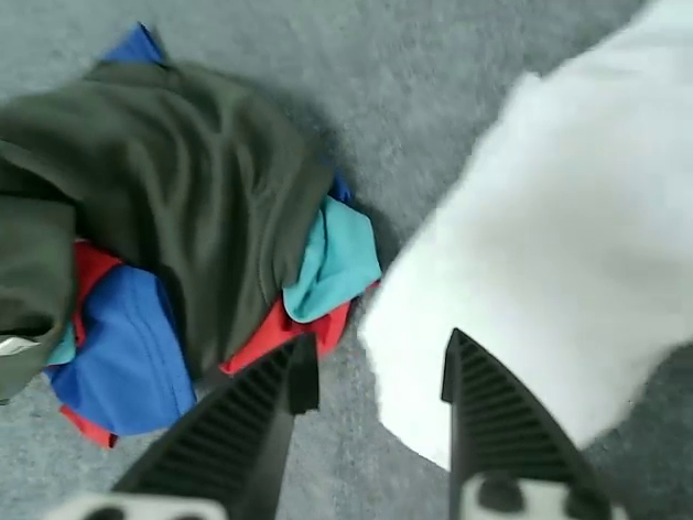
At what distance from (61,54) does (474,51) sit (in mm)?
295

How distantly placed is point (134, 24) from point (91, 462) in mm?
299

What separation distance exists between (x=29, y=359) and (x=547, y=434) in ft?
0.659

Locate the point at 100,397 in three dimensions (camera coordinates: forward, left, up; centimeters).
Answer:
(26.1, 12.8, -7.2)

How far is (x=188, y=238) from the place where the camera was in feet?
0.782

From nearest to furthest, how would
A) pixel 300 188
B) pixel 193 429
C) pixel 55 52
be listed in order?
1. pixel 193 429
2. pixel 300 188
3. pixel 55 52

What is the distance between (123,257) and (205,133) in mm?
73

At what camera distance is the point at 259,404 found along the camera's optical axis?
103mm

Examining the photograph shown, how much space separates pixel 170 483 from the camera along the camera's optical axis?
3.19 inches

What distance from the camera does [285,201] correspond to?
0.257 meters

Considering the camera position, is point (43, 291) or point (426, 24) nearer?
point (43, 291)

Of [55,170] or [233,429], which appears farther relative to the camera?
[55,170]

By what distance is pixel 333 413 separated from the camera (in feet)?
0.948

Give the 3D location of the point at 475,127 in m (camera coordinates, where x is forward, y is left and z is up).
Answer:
(0.292, -0.075, 0.078)

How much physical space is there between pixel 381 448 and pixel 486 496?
8.61 inches

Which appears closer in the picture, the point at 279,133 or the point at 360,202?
the point at 279,133

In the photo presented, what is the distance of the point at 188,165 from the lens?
0.244m

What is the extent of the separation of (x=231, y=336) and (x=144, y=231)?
0.074 metres

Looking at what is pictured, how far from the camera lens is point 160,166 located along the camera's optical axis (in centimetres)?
23.4

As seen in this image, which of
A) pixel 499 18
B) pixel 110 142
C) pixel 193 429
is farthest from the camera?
pixel 499 18

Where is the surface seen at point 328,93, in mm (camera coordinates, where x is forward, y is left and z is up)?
(314, 11, 105)

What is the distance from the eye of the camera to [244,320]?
0.270m

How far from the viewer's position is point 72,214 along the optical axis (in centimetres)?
20.2
